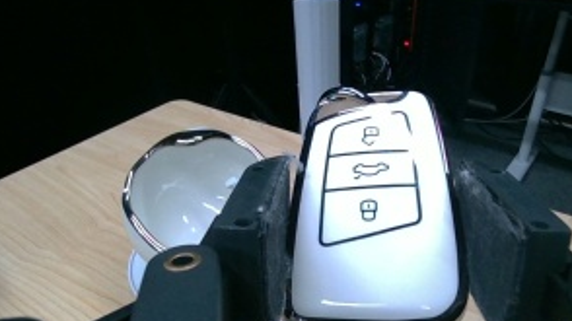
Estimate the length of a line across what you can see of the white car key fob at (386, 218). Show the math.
True size ≈ 3.7 cm
Endpoints: (292, 213), (453, 222)
Size in the image = √((453 - 292)² + (222 - 213)²) = 161 px
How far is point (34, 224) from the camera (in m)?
0.47
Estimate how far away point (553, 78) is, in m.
1.47
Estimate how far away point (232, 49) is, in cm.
137.1
